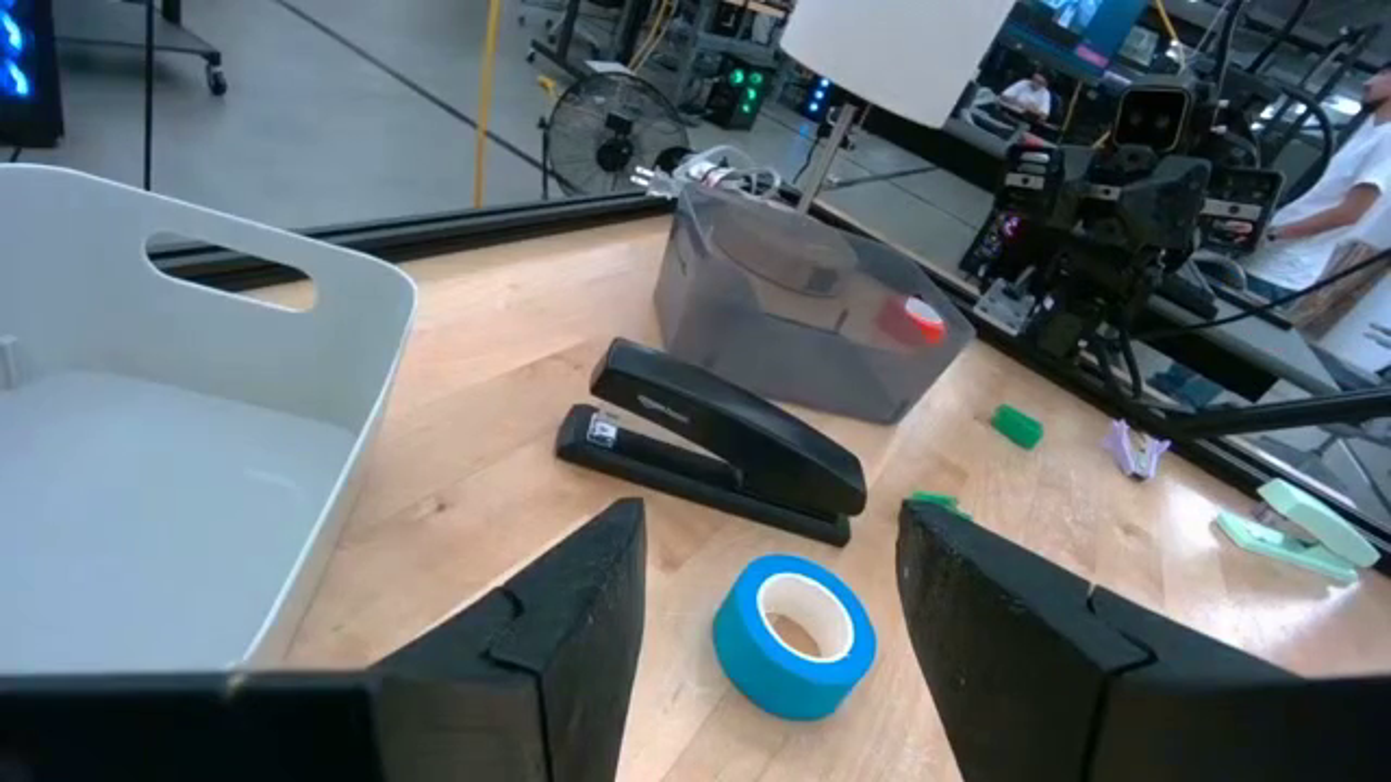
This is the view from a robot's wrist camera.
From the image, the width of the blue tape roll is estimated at 2 inches.
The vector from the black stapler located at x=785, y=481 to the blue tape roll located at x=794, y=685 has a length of 4 inches.
